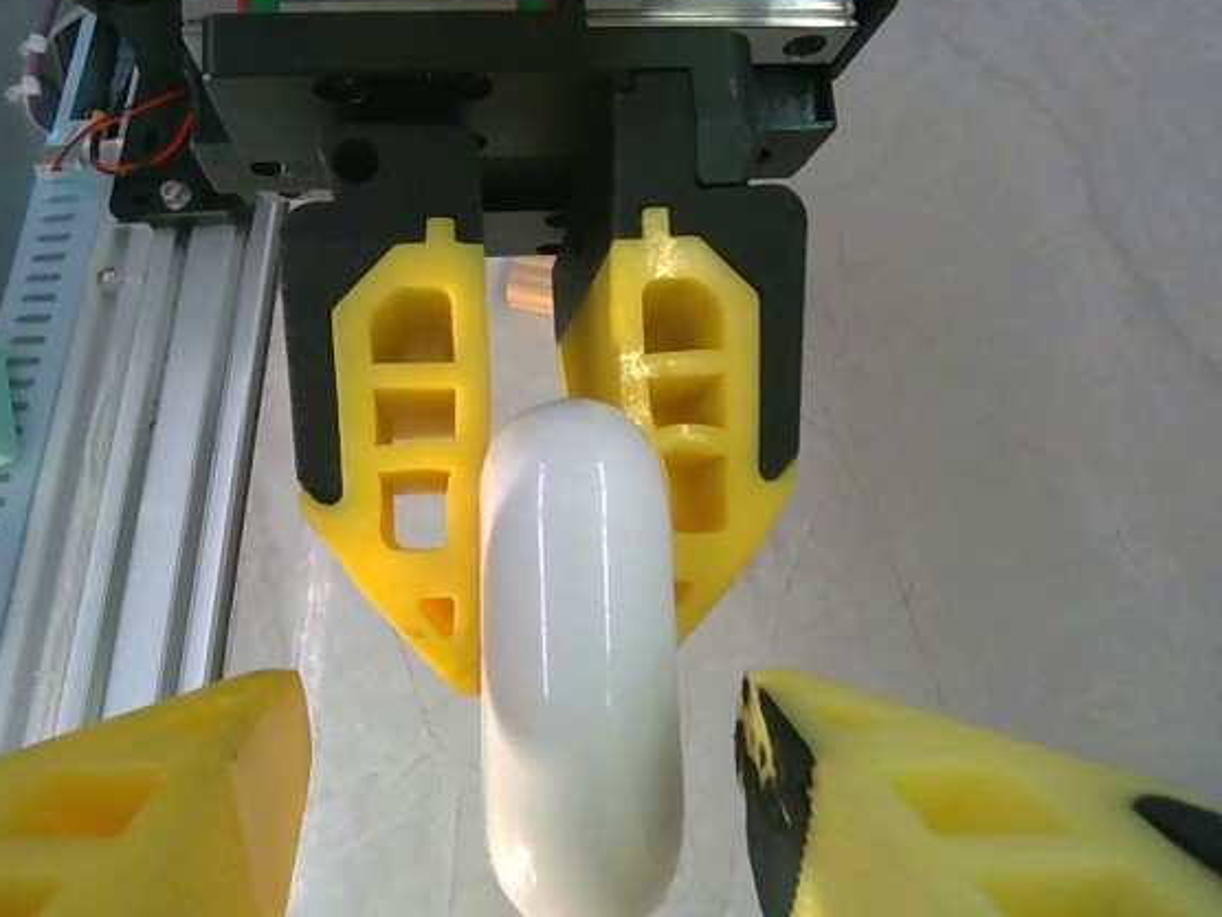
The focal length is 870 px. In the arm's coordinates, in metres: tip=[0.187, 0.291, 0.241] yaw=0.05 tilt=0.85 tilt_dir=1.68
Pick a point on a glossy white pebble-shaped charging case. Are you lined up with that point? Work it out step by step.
Glossy white pebble-shaped charging case: pixel (574, 632)
Going straight down, the gripper lands at: (522, 718)
Gap right in the image: about 0.005 m
Gap up in the image: about 0.009 m
Image right, in the arm's axes = (cos(yaw), sin(yaw)) = (cos(0.05), sin(0.05)) = (0.999, 0.050)
Image up, in the arm's axes = (-sin(yaw), cos(yaw)) = (-0.050, 0.999)
Move = gap right * image right + gap up * image up = 0.005 * (0.999, 0.050) + 0.009 * (-0.050, 0.999) = (0.005, 0.009) m
New position = tip + move = (0.187, 0.291) + (0.005, 0.009) = (0.192, 0.300) m
Distance to move = sqrt(0.005^2 + 0.009^2) = 0.010 m
Lined up (within 0.02 m)? 0.010 < 0.02, so yes
